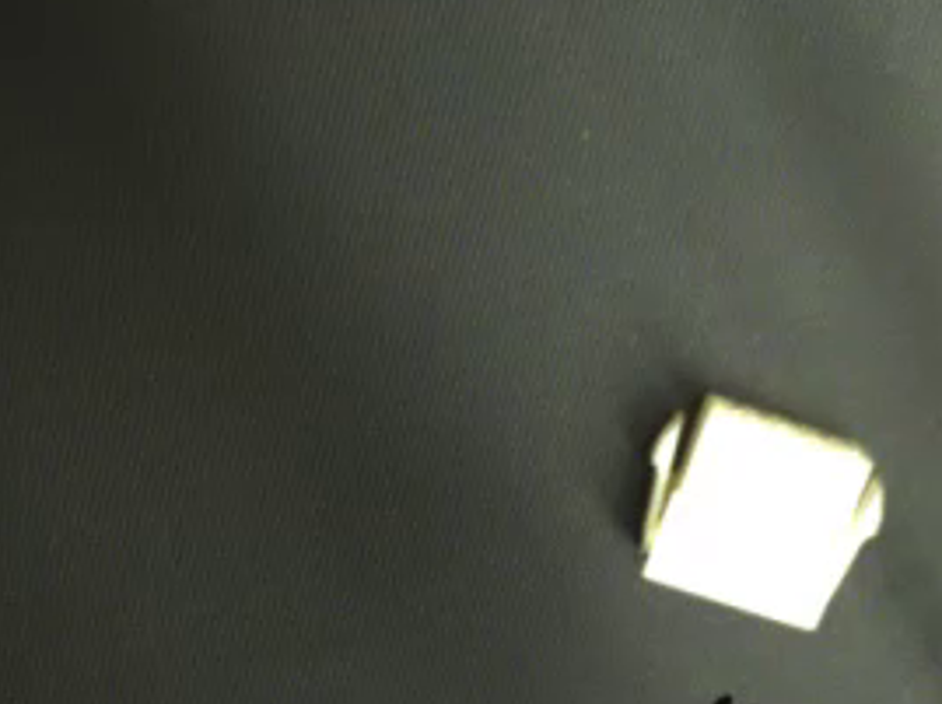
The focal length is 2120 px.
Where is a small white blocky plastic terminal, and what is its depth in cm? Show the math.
Position in the image: (765, 502)
Endpoints: (657, 479), (860, 547)
Apparent size = √((860 − 657)² + (547 − 479)²) = 214 px
Actual size ≈ 2.5 cm
Depth = focal length × actual size ÷ apparent size = 2120 × 2.5 ÷ 214 = 24.8 cm
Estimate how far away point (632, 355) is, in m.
0.244
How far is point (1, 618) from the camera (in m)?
0.249
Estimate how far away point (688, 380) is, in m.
0.245
